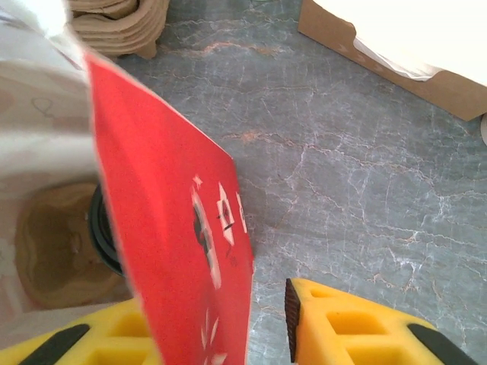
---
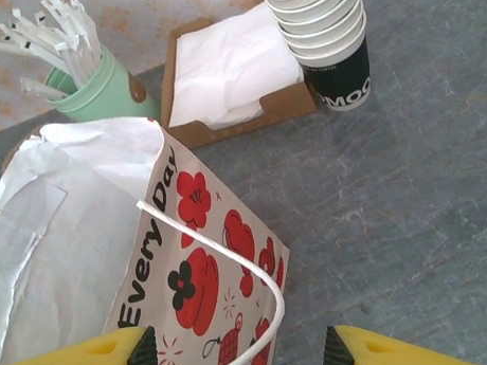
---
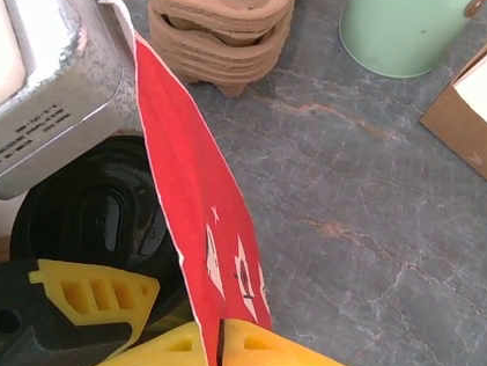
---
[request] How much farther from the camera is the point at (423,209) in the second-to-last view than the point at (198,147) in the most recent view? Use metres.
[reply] 0.324
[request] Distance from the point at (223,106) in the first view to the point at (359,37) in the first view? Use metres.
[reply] 0.149
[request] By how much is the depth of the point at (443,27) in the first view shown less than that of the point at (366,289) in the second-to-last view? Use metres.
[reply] 0.138
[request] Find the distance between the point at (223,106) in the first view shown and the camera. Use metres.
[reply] 0.328
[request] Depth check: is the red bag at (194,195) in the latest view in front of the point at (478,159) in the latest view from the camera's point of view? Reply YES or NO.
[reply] YES
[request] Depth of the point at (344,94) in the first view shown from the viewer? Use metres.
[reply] 0.318
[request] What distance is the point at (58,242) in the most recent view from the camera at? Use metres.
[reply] 0.183
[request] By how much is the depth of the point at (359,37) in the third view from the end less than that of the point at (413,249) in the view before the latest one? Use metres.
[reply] 0.129
